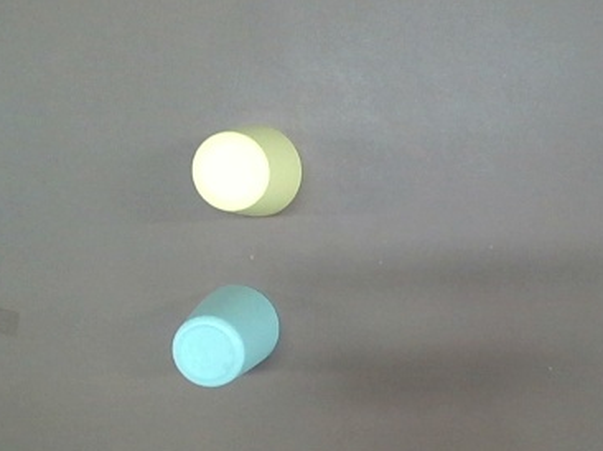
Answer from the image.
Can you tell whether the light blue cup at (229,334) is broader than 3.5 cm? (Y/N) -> Y
